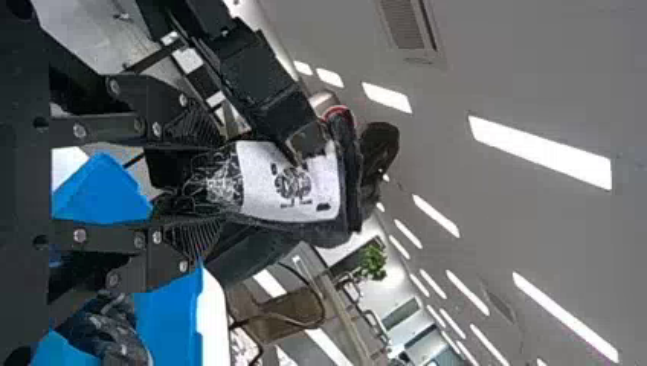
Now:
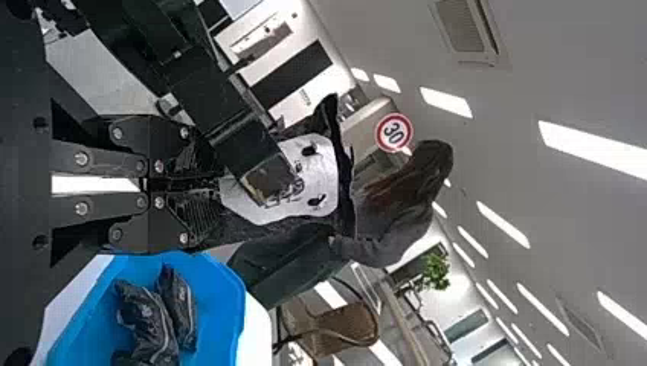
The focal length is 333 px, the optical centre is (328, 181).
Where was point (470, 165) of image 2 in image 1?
[408, 160]
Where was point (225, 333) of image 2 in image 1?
[183, 293]
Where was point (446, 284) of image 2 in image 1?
[383, 275]
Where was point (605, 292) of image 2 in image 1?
[518, 272]
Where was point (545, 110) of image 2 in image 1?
[475, 106]
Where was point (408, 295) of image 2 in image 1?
[347, 287]
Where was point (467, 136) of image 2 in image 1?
[406, 131]
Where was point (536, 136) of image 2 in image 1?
[466, 130]
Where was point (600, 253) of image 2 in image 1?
[517, 238]
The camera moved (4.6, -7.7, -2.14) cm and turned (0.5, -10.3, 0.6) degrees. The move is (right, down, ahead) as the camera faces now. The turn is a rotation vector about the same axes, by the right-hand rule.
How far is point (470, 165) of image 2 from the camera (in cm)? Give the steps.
Match in image 1: (408, 160)
Lens distortion: small
With the camera's turn undone = (408, 160) rotated by (-0.5, 10.3, -0.6) degrees = (475, 160)
Shift in x = 475 - 470 = 5 px, too small to triangulate
Depth by eye ≈ 515.6 cm
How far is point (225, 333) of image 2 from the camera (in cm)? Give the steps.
Match in image 1: (183, 293)
Lens distortion: small
With the camera's turn undone = (183, 293) rotated by (-0.5, 10.3, -0.6) degrees = (251, 291)
Shift in y = 291 - 333 = -42 px
Pixels from centre = 291 - 181 = 110 px
Depth = (focal length · move down - pixels from centre · move ahead) / shift = (333 · (-7.7) - 110 · (-2.14)) / (-42) = (-2564.1 - (-235.4)) / (-42) = -2328.7 / (-42) = 55.4 cm
